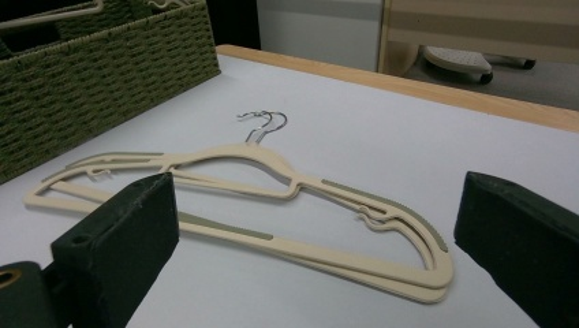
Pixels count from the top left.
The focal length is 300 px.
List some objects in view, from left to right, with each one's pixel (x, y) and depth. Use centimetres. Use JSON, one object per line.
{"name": "beige plastic hanger", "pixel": [41, 18], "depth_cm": 50.5}
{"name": "green woven basket", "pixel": [55, 99], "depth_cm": 35.7}
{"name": "beige plastic hanger", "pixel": [430, 283], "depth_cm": 20.6}

